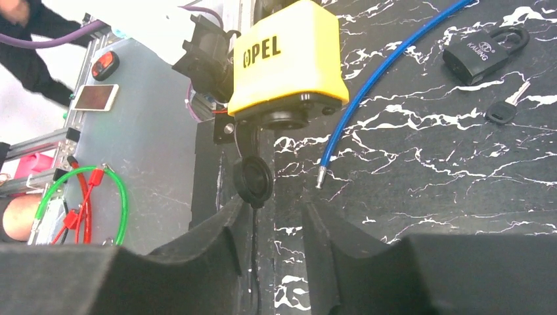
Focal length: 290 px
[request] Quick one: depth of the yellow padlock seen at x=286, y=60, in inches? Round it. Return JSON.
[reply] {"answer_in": 4}
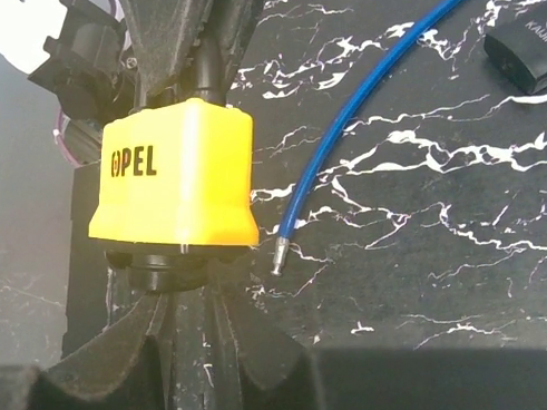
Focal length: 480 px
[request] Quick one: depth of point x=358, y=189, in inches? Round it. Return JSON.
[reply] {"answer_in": 16}
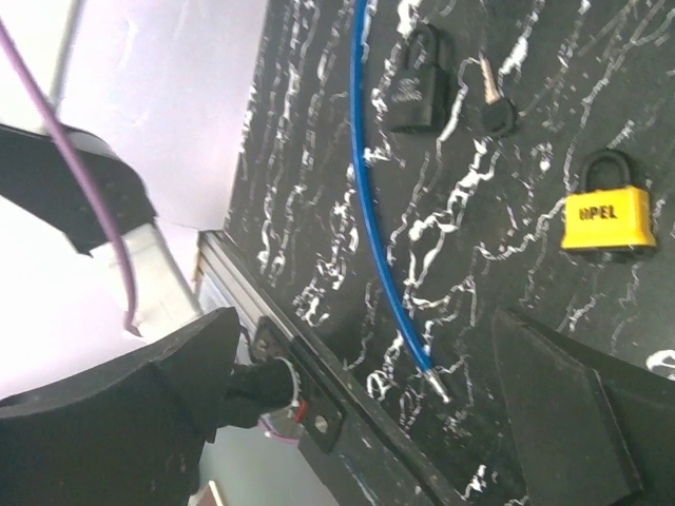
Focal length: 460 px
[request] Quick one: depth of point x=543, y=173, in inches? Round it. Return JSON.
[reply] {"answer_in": 12}
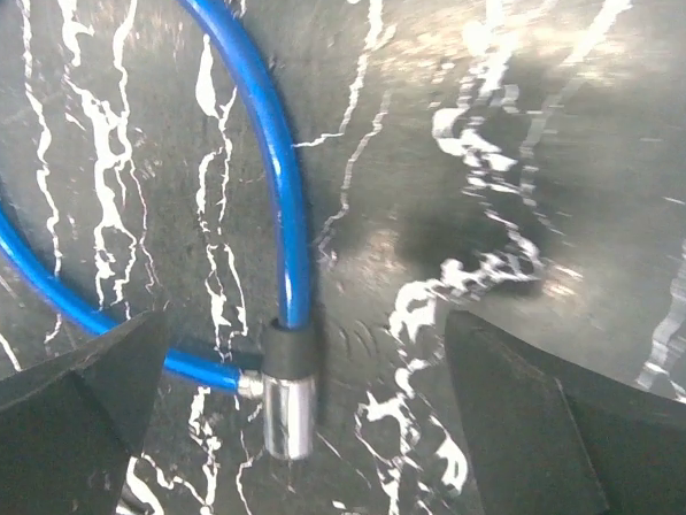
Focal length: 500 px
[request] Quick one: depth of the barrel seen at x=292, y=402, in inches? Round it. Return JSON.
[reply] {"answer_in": 8}
